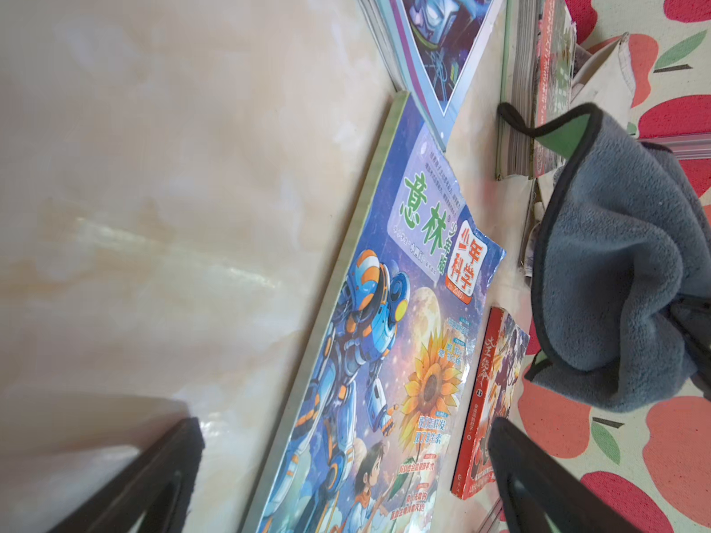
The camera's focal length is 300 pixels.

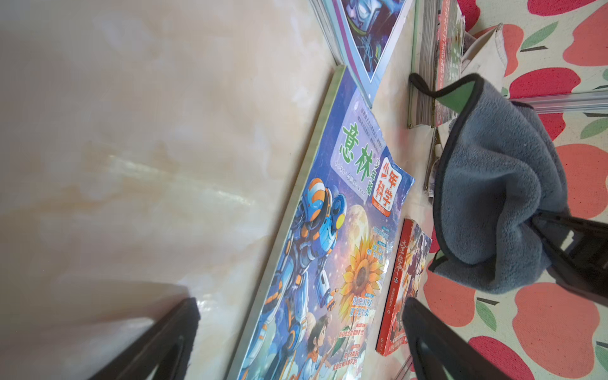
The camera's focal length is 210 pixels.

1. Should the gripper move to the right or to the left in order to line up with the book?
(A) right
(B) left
(A) right
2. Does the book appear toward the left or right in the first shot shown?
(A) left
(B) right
(B) right
